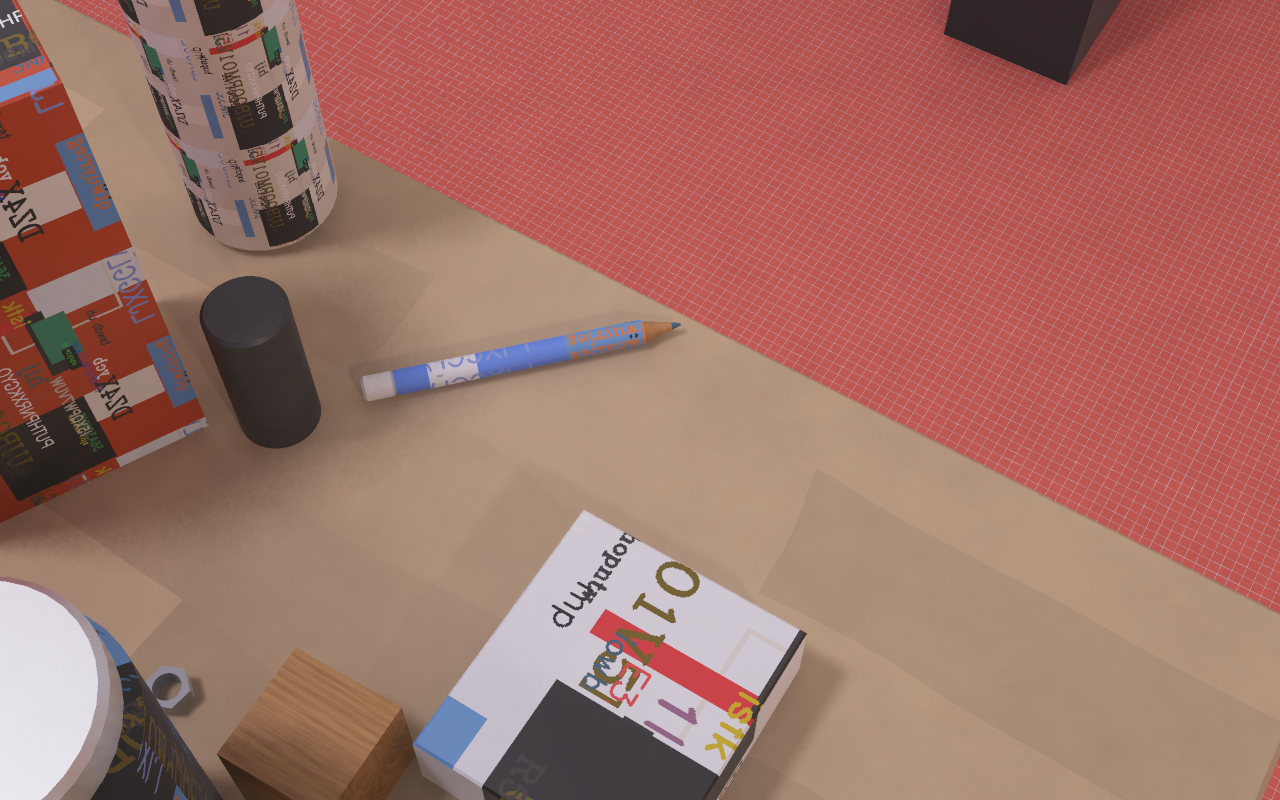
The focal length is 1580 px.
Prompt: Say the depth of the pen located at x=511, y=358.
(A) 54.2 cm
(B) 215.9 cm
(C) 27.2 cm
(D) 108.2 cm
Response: A

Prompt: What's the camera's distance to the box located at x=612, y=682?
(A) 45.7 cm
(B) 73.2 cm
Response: A

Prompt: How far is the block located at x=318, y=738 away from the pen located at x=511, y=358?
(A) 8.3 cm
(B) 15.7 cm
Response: B

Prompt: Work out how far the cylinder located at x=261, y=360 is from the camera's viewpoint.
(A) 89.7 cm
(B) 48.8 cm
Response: B

